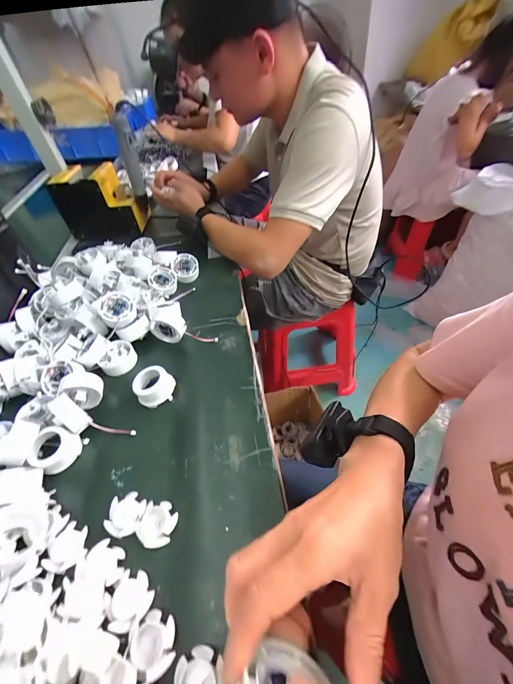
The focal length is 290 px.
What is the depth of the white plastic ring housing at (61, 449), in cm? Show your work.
Edge pixels: (66, 430), (44, 474)
Physical size ≈ 6.2 cm
Size in pixels = sqrt((66 - 44)^2 + (474 - 430)^2) = 49 px
Distance = focal length * physical size / size in pixels = 290 * 6.2 / 49 = 36.7 cm
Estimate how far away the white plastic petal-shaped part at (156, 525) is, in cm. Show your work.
Edge pixels: (151, 501), (151, 549)
Physical size ≈ 5.0 cm
Size in pixels = 549 - 501 = 48 px
Distance = focal length * physical size / size in pixels = 290 * 5.0 / 48 = 30.2 cm
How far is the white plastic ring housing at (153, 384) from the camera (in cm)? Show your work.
Edge pixels: (131, 386), (176, 386)
Physical size ≈ 6.3 cm
Size in pixels = 176 - 131 = 45 px
Distance = focal length * physical size / size in pixels = 290 * 6.3 / 45 = 40.6 cm
